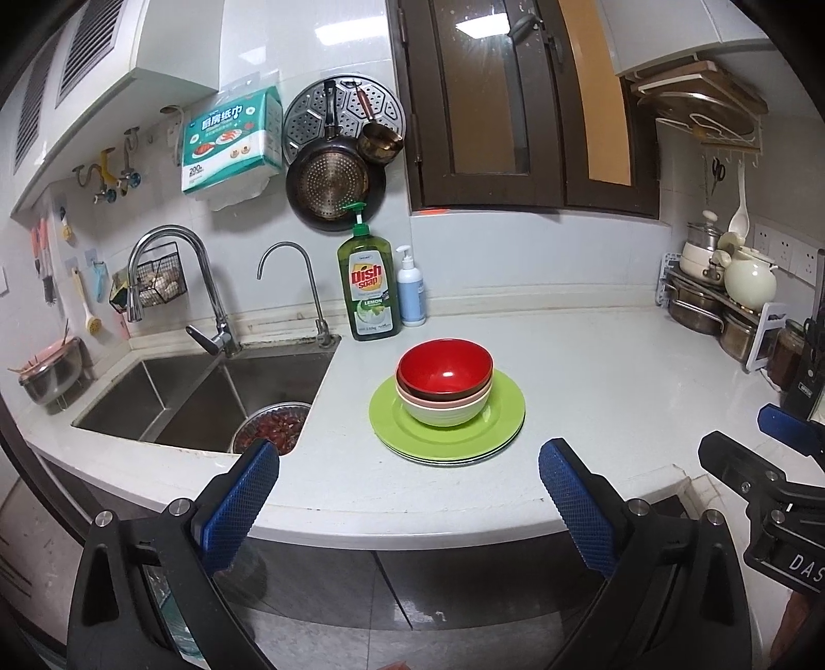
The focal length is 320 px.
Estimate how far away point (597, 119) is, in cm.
57.7
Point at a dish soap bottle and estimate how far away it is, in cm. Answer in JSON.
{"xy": [365, 256], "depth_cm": 60.0}
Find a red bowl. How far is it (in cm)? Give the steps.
Pixel: (439, 368)
Endpoints: (397, 369), (492, 369)
Span in pixels = 492 - 397 = 95 px
Actual span ~ 12.3 cm
Depth = focal length * actual span / span in pixels = 320 * 12.3 / 95 = 41.4 cm
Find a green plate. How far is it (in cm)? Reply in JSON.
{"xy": [499, 419], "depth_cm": 40.7}
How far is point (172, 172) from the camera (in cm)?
58.8
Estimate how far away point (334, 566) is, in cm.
36.1
